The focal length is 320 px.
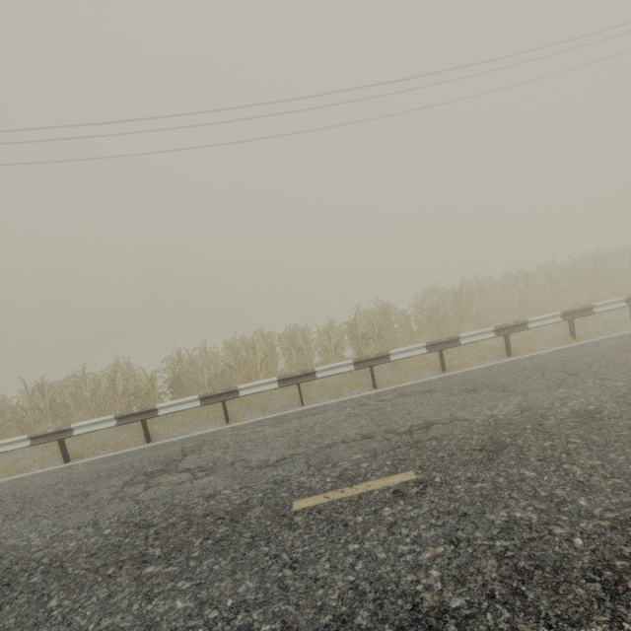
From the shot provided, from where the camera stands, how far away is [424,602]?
281cm

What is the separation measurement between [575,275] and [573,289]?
0.70 metres

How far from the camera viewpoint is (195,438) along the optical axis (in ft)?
24.4

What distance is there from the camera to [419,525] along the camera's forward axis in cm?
360

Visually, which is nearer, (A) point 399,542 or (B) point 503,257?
(A) point 399,542

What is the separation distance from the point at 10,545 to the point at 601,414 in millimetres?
9283

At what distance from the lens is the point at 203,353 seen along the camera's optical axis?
43.1 ft

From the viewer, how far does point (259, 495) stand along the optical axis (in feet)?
15.4

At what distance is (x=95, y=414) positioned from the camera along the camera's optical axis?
406 inches

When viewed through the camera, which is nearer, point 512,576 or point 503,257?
point 512,576

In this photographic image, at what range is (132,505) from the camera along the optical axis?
512 cm

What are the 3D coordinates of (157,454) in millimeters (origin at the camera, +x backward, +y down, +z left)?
(-6961, 3056, 3491)

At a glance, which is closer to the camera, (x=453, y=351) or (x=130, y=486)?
(x=130, y=486)

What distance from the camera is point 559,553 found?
2992mm

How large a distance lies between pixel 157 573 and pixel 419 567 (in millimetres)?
2975

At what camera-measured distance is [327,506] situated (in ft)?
13.8

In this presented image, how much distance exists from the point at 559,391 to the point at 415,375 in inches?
142

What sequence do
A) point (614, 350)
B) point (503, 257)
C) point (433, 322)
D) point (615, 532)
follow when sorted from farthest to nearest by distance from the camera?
point (503, 257), point (433, 322), point (614, 350), point (615, 532)

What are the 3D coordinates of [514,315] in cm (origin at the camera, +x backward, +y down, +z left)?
(-1184, 2, -745)

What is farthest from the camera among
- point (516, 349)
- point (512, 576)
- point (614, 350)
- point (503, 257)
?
point (503, 257)
